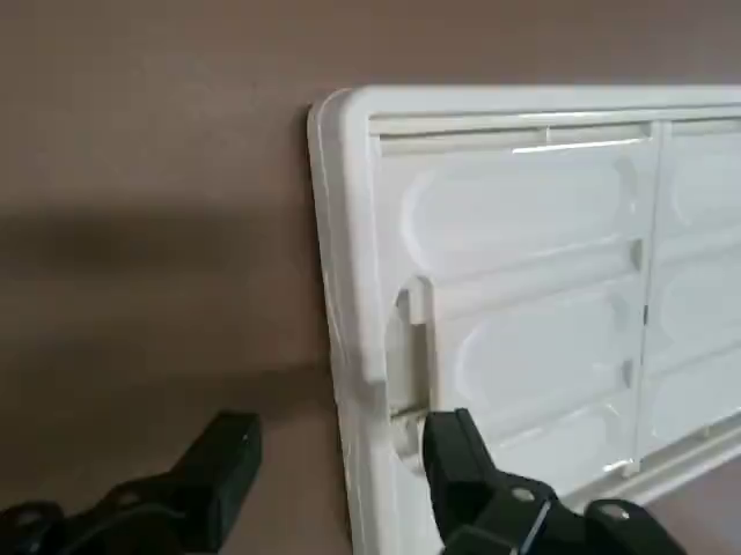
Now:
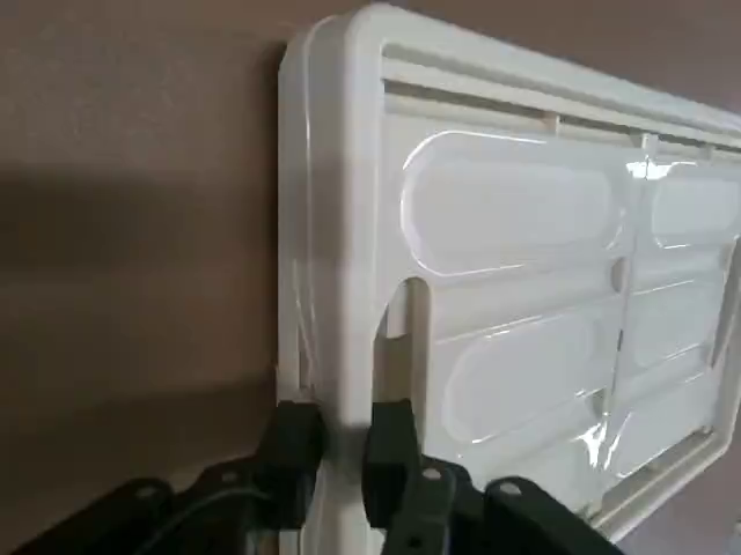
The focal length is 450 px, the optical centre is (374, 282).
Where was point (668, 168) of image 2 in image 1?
[686, 150]
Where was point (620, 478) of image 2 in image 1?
[662, 442]
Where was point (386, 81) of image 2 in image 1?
[379, 135]
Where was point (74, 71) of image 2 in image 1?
[169, 155]
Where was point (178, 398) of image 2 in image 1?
[255, 372]
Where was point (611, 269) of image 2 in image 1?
[631, 251]
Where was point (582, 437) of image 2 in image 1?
[611, 406]
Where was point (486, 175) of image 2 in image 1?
[480, 187]
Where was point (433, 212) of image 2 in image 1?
[433, 224]
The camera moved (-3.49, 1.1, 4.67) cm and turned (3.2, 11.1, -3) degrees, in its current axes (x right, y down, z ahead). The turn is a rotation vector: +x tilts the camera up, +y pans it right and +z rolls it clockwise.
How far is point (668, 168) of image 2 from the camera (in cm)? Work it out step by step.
In image 1: (686, 150)
Lens distortion: small
Without the rotation = (686, 150) rotated by (-3.2, -11.1, 3) degrees = (573, 201)
Shift in x = 573 − 668 = -95 px
Pixels from centre = 573 − 374 = 199 px
Depth = (focal length × move right − pixels from centre × move ahead) ÷ shift = (450 × (-3.49) − 199 × 4.67) ÷ (-95) = (-1570.5 − 929.33) ÷ (-95) = -2499.83 ÷ (-95) = 26.3 cm
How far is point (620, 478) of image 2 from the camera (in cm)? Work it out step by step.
In image 1: (662, 442)
Lens distortion: small
Without the rotation = (662, 442) rotated by (-3.2, -11.1, 3) degrees = (548, 466)
Shift in x = 548 − 620 = -72 px
Pixels from centre = 548 − 374 = 174 px
Depth = (focal length × move right − pixels from centre × move ahead) ÷ shift = (450 × (-3.49) − 174 × 4.67) ÷ (-72) = (-1570.5 − 812.58) ÷ (-72) = -2383.08 ÷ (-72) = 33.1 cm
